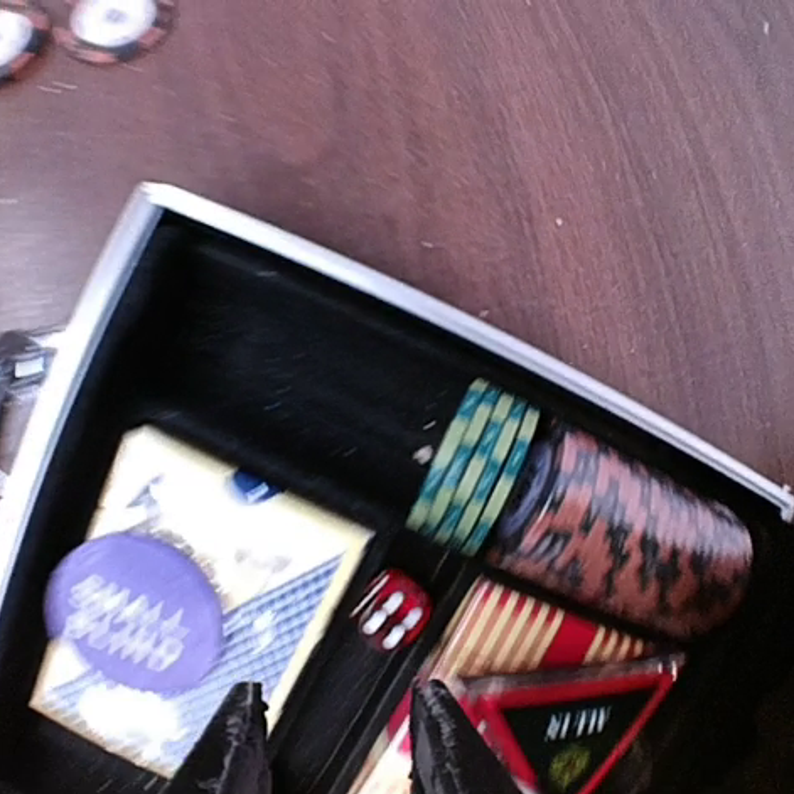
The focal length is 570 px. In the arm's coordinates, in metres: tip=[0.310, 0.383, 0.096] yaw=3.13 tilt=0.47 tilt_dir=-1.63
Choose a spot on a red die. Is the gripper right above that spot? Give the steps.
Red die: at (395, 607)
Spot straight below the gripper: (334, 627)
Error right in the picture ≈ 0.016 m
Error up in the picture ≈ 0.004 m
Picture right, in the arm's axes = (cos(yaw), sin(yaw)) = (cos(3.13), sin(3.13)) = (-1.000, 0.012)
Picture up, in the arm's axes = (-sin(yaw), cos(yaw)) = (-0.012, -1.000)
Move = error right × picture right + error up × picture up = 0.016 × (-1.000, 0.012) + 0.004 × (-0.012, -1.000) = (-0.016, -0.004) m
New position = tip + move = (0.310, 0.383) + (-0.016, -0.004) = (0.294, 0.379) m
Distance to move = √((-0.016)² + (-0.004)²) = 0.016 m
Lined up (within 0.02 m)? 0.016 < 0.02, so yes
